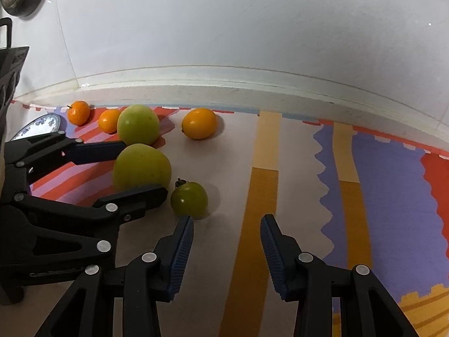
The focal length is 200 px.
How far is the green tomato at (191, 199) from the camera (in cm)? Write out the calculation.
True size ≈ 2.8 cm
Opposite edges: (171, 195), (208, 203)
Apparent size = √((208 − 171)² + (203 − 195)²) = 38 px
Distance from the camera = focal length × true size ÷ apparent size = 200 × 2.8 ÷ 38 = 14.7 cm
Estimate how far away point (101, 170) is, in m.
0.19
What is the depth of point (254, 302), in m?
0.11
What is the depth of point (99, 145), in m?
0.14
